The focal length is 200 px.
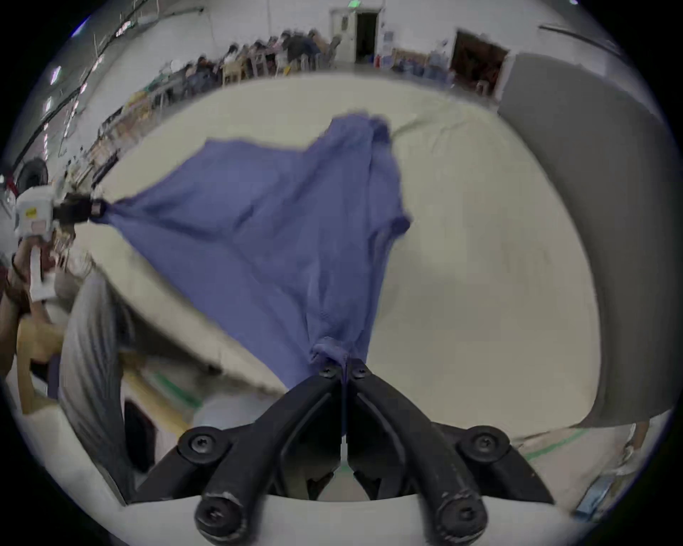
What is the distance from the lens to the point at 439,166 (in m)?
0.321

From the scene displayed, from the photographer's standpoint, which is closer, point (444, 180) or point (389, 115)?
point (444, 180)

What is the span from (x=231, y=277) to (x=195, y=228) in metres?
0.080

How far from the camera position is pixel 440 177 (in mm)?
305

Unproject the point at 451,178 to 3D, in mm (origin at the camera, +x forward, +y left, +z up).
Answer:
(306, -201, 171)

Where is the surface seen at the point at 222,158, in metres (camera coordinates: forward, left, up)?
(0.282, 0.213, 0.205)

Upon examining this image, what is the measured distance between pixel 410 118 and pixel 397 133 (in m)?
0.137

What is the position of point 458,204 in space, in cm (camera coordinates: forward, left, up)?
(28.4, -19.2, 11.3)

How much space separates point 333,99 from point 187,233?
1.938 ft

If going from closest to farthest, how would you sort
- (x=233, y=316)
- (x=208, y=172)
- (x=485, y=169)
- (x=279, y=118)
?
(x=233, y=316), (x=208, y=172), (x=485, y=169), (x=279, y=118)

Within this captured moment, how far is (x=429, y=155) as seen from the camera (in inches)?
13.23

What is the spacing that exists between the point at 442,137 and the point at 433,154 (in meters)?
0.119

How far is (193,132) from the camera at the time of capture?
432mm

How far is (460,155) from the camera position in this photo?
34.7cm

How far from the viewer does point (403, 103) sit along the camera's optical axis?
0.485 metres

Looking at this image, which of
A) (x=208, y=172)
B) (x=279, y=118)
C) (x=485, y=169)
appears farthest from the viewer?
(x=279, y=118)

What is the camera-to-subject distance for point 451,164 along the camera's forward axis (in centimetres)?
32.8

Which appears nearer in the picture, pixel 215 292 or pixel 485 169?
pixel 215 292

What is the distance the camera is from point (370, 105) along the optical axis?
454mm

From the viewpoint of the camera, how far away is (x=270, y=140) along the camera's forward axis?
355 mm

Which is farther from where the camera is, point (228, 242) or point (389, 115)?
point (389, 115)

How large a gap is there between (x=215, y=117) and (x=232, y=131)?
0.797 feet

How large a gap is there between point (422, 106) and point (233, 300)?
757 millimetres
